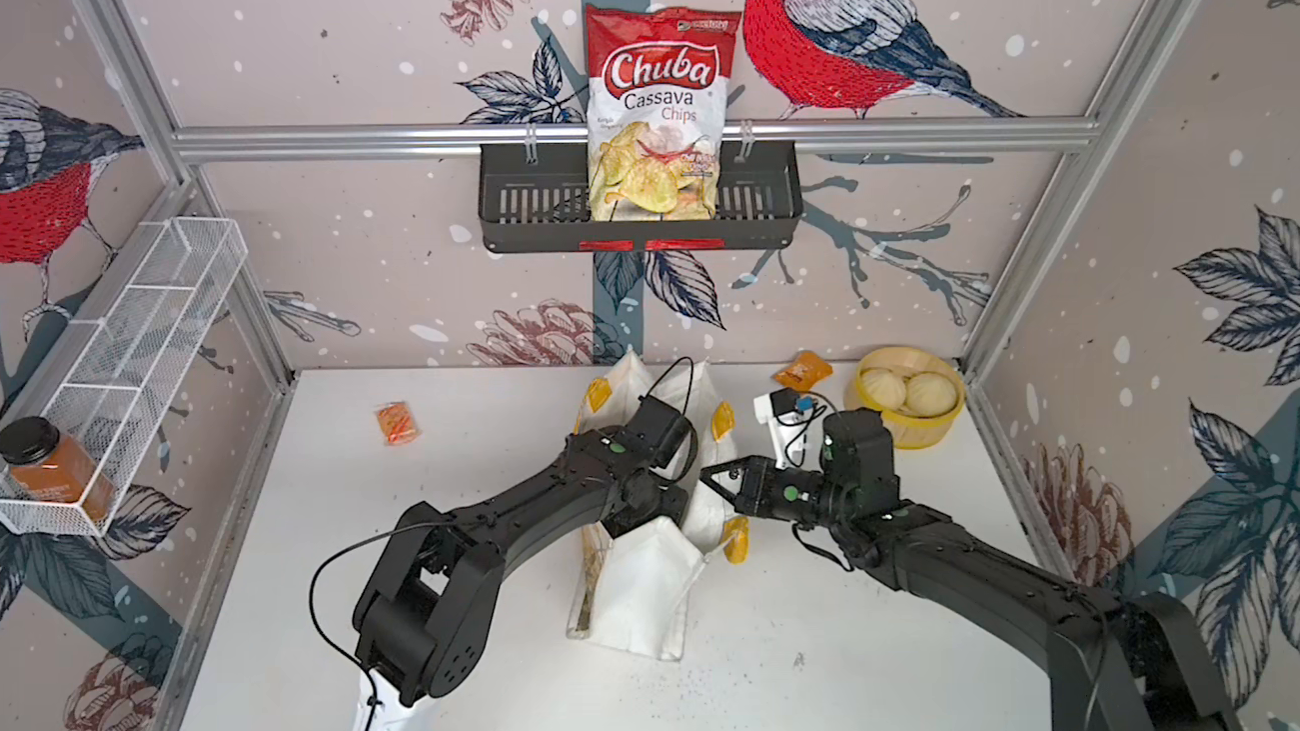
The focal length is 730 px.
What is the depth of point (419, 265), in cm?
113.9
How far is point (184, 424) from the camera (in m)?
1.007
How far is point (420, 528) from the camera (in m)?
0.559
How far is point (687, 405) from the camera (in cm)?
88.6
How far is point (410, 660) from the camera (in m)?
0.545
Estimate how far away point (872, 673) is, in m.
0.890
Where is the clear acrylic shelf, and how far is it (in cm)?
(169, 278), 91.0 cm
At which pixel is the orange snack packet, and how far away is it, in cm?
(397, 424), 113.7 cm
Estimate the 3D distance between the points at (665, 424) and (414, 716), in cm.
38.0
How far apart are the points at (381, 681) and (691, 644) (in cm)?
45.7
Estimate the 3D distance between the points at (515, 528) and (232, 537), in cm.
69.4
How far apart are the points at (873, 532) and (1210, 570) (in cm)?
45.5
